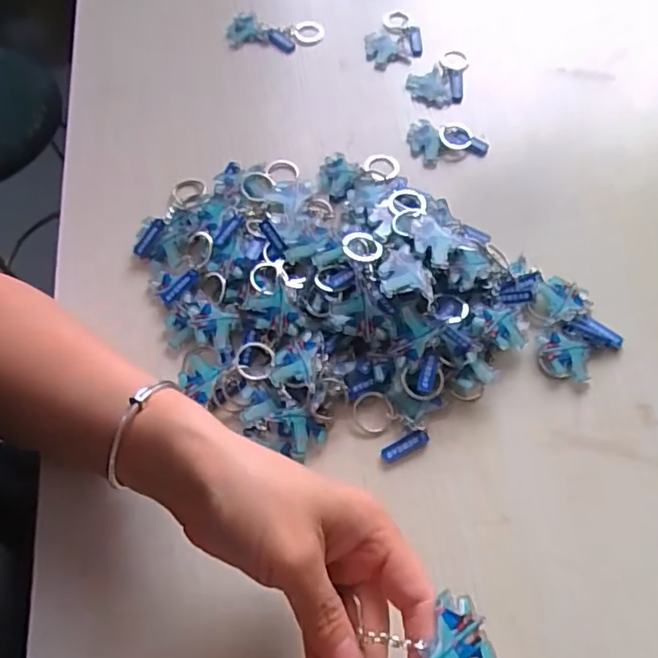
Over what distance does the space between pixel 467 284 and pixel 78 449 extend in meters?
0.241

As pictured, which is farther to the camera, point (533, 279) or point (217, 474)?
point (533, 279)

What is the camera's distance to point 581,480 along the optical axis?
0.321 metres

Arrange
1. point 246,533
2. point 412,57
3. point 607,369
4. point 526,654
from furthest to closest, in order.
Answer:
point 412,57 > point 607,369 > point 526,654 > point 246,533

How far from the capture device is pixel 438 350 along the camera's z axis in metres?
0.335

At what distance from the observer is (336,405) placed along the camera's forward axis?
34.1 cm

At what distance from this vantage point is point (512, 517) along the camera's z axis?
311 mm

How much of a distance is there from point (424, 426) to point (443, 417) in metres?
0.015

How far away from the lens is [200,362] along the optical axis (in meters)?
0.354

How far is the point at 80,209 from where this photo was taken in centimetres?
97.4

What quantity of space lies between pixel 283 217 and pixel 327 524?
0.224 meters

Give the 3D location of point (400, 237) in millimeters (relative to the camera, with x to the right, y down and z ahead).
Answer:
(46, -59, 357)

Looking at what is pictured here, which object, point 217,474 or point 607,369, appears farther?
point 607,369

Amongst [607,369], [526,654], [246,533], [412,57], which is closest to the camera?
[246,533]

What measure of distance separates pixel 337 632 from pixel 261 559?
4.4 centimetres

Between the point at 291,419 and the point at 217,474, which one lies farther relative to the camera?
the point at 291,419

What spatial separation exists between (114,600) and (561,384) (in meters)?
0.282

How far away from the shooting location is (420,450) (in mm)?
328

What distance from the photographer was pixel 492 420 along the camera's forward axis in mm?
337

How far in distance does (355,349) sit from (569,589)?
174 millimetres

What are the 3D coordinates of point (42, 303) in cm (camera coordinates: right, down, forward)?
(-16.4, -1.5, 32.2)

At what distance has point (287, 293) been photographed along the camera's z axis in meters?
0.356

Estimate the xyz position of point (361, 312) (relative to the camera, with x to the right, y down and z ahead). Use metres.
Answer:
(0.020, -0.010, 0.339)
